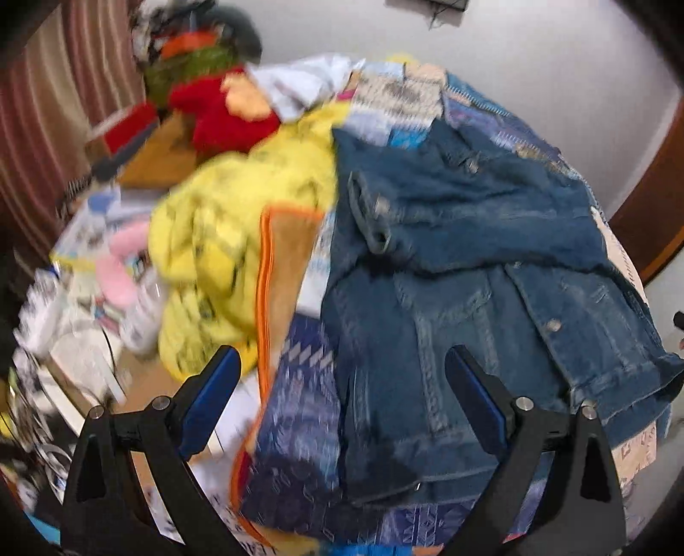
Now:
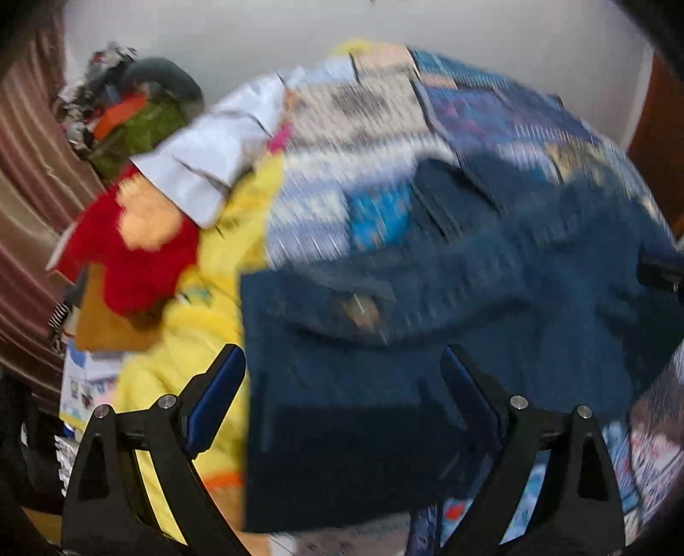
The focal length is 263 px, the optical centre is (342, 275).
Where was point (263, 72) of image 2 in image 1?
[320, 54]
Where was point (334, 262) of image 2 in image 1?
[381, 145]
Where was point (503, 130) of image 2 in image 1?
[491, 131]
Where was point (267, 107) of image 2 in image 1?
[337, 74]
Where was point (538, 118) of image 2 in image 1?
[520, 135]
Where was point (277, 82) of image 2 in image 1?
[346, 62]
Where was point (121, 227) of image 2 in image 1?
[226, 98]
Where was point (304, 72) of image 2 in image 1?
[367, 63]
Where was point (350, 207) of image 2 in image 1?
[391, 131]
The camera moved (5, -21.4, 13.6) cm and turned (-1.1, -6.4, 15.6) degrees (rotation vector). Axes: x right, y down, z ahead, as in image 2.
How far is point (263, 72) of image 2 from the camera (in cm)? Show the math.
Match in image 1: (320, 54)
Lens distortion: too large to triangulate
Depth ≈ 102.1 cm
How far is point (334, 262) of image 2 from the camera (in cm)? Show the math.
Match in image 1: (381, 145)
Lens distortion: too large to triangulate
Depth ≈ 22.7 cm
